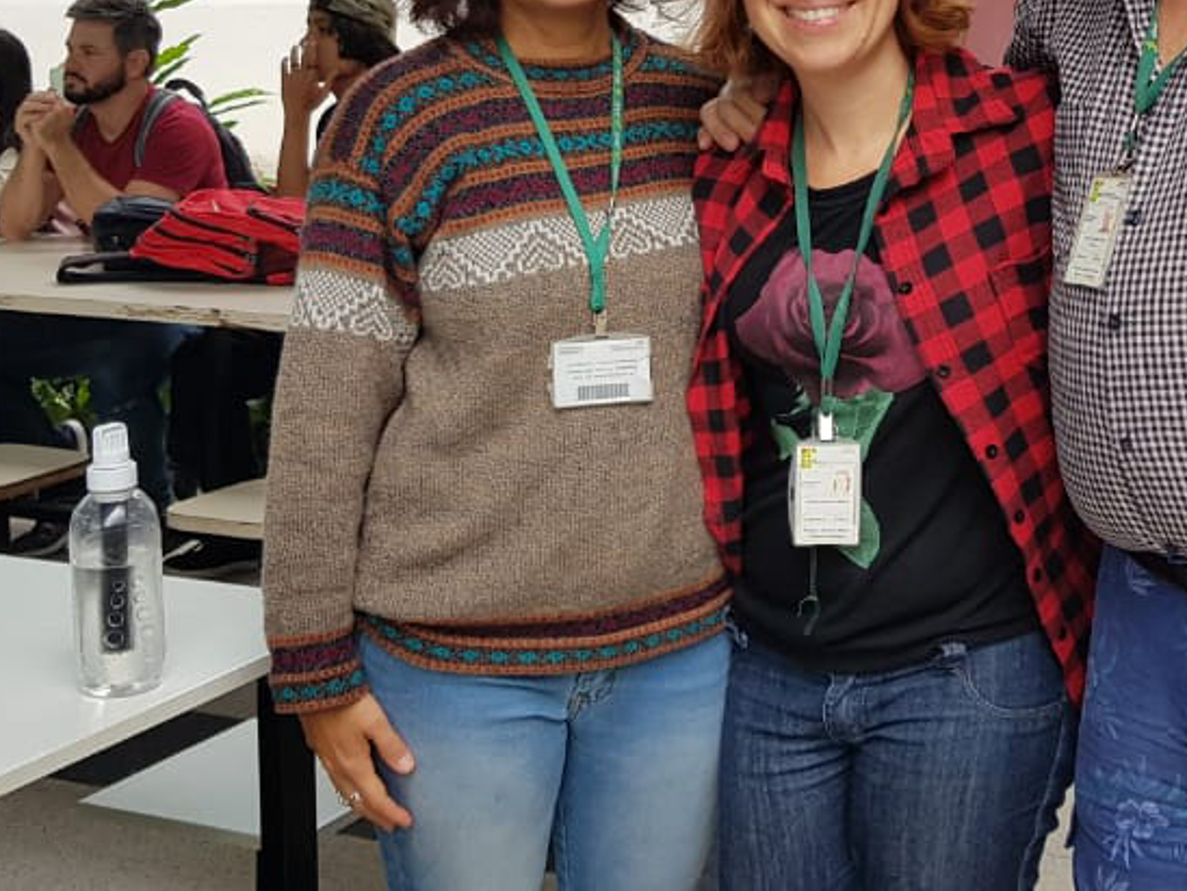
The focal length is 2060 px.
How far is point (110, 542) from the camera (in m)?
2.22
